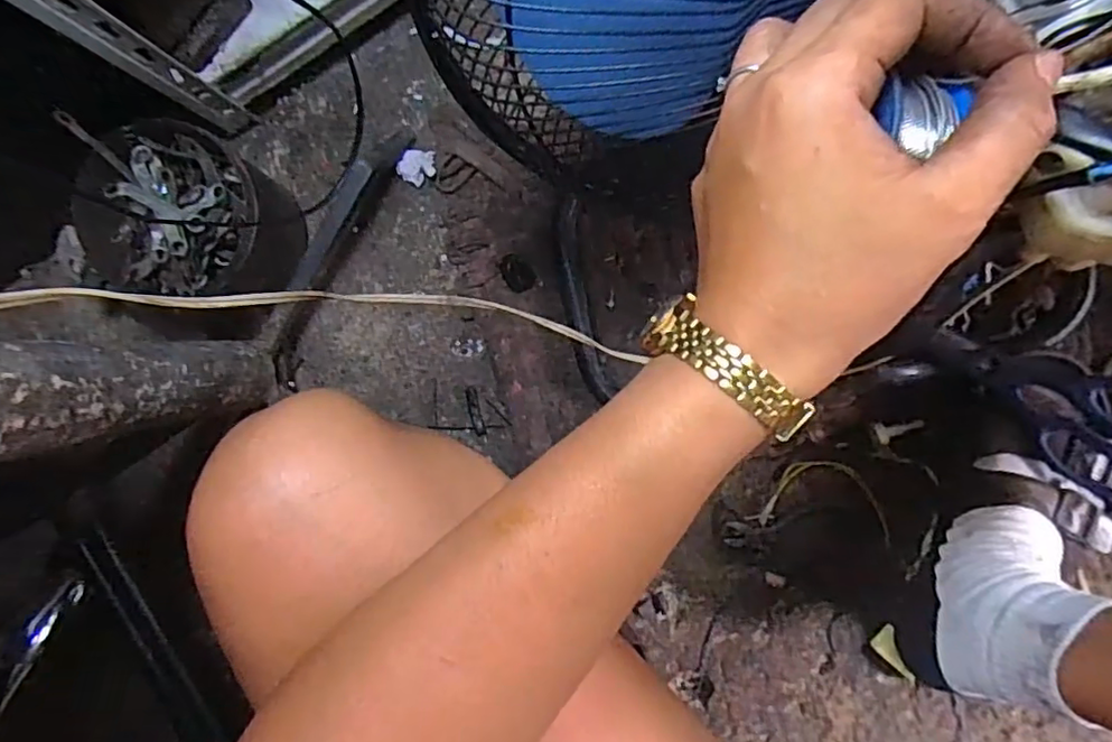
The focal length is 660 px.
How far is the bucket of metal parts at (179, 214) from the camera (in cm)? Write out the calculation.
Edges: (69, 207), (299, 207)
Physical size ≈ 19.5 cm
Size in pixels = 299 - 69 = 230 px
Distance = focal length · physical size / size in pixels = 660 · 19.5 / 230 = 56.0 cm
